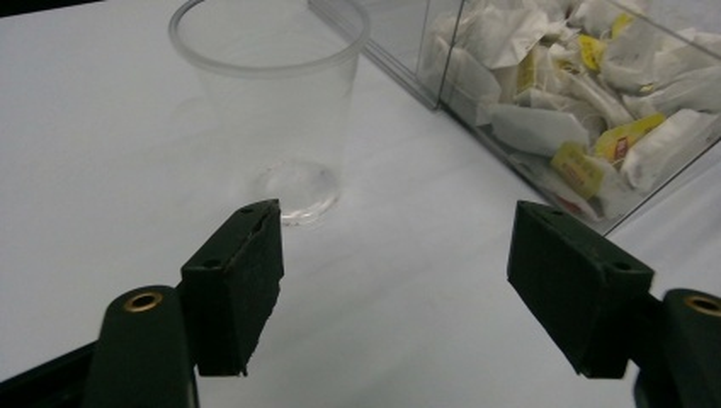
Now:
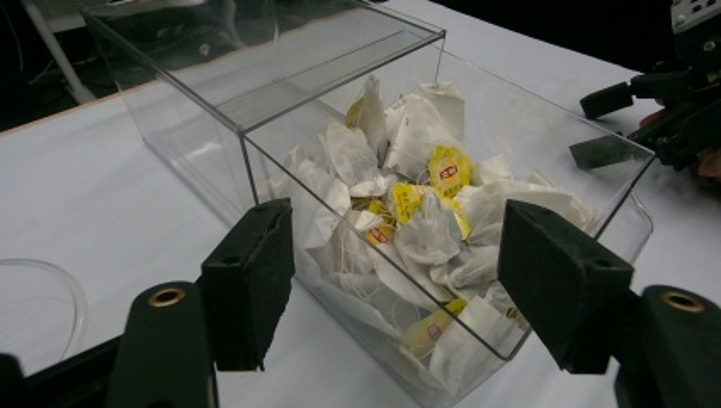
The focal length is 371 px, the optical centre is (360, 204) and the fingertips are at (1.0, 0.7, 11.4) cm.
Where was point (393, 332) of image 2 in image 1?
[583, 138]
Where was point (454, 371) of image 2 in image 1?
[651, 169]
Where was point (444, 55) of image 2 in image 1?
out of view
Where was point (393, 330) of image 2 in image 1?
[584, 137]
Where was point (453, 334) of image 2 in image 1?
[652, 139]
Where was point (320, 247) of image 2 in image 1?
[511, 67]
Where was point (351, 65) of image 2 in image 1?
out of view
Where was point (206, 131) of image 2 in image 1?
out of view
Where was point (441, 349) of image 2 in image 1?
[635, 154]
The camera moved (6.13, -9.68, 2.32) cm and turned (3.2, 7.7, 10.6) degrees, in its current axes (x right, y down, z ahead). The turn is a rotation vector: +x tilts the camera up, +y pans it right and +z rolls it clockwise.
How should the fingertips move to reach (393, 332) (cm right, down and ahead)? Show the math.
Match in image 1: (583, 138)
Lens distortion: small
Without the rotation = (583, 138) rotated by (-3.2, -7.7, -10.6) degrees = (506, 130)
Shift in y = 130 − 332 = -202 px
Pixels from centre = 130 − 204 = -74 px
Depth = (focal length × move down − pixels from centre × move ahead) / shift = (371 × (-9.68) − (-74) × 2.32) / (-202) = (-3591.28 − (-171.68)) / (-202) = -3419.6 / (-202) = 16.9 cm
Right of the camera = (x − centre x) × depth / focal length = (393 − 360) × 16.9 / 371 = 1.5 cm
Down from the camera = (y − centre y) × depth / focal length = (332 − 204) × 16.9 / 371 = 5.8 cm
From the fingertips = (right, down, depth) − fingertips = (1.5, 5.8, 16.9) − (1.0, 0.7, 11.4) = (0.5, 5.1, 5.5) cm
Would the fingertips close on that exact spot? no
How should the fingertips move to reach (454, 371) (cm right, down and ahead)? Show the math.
Match in image 1: (651, 169)
Lens distortion: small
Without the rotation = (651, 169) rotated by (-3.2, -7.7, -10.6) degrees = (568, 148)
Shift in y = 148 − 371 = -223 px
Pixels from centre = 148 − 204 = -56 px
Depth = (focal length × move down − pixels from centre × move ahead) / shift = (371 × (-9.68) − (-56) × 2.32) / (-223) = (-3591.28 − (-129.92)) / (-223) = -3461.36 / (-223) = 15.5 cm
Right of the camera = (x − centre x) × depth / focal length = (454 − 360) × 15.5 / 371 = 3.9 cm
Down from the camera = (y − centre y) × depth / focal length = (371 − 204) × 15.5 / 371 = 7.0 cm
From the fingertips = (right, down, depth) − fingertips = (3.9, 7.0, 15.5) − (1.0, 0.7, 11.4) = (2.9, 6.3, 4.1) cm
Would the fingertips close on that exact spot? no
